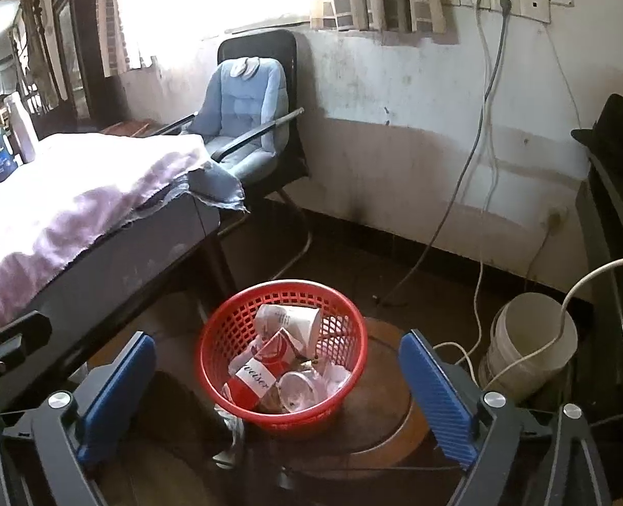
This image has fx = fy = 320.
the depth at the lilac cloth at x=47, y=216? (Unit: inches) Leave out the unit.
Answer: 9.7
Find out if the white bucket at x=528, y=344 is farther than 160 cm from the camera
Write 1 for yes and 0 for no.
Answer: 0
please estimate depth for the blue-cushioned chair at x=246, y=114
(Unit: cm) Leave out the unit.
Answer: 103.5
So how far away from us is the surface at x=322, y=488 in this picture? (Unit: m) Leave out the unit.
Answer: 0.512
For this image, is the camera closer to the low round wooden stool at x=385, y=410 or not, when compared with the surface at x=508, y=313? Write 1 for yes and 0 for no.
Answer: 1
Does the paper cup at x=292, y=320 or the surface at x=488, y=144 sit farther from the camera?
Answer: surface at x=488, y=144
